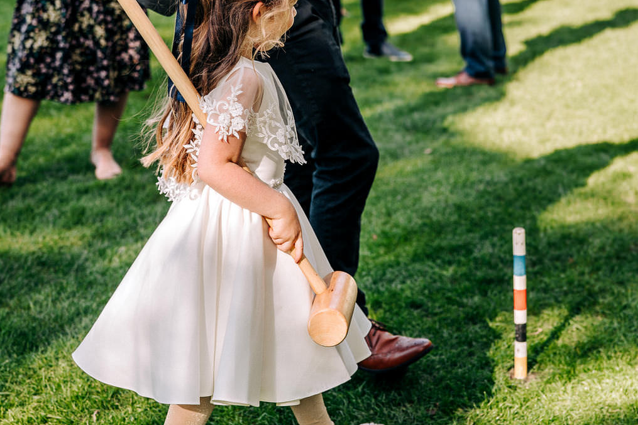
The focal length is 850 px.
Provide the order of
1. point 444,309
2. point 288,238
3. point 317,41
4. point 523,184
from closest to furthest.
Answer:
point 288,238, point 317,41, point 444,309, point 523,184

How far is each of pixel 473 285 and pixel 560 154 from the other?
181 cm

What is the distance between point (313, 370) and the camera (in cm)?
231

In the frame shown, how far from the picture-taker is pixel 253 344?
7.27 feet

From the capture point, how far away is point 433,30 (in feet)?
27.8

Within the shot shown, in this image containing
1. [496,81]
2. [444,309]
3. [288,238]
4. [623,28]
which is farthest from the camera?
[623,28]

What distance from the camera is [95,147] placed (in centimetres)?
491

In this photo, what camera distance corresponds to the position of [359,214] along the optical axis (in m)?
2.82

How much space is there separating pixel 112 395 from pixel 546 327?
1.63 meters

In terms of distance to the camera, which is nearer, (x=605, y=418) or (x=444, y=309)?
(x=605, y=418)

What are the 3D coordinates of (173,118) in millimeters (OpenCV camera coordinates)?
(-391, -255, 2297)

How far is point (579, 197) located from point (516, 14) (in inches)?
211

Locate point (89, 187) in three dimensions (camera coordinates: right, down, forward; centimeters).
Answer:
(-125, -14, 469)

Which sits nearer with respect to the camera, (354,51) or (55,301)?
(55,301)

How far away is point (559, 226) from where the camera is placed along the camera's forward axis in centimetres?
413

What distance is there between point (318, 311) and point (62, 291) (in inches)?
72.7

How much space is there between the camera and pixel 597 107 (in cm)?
593

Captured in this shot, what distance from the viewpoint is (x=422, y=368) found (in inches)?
121

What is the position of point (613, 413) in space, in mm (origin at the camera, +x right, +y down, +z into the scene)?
(959, 653, 2770)

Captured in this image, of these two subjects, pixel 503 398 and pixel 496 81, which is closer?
pixel 503 398

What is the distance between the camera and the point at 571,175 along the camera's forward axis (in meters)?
4.75

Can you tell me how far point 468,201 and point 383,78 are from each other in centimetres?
249

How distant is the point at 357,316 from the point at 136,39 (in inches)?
105
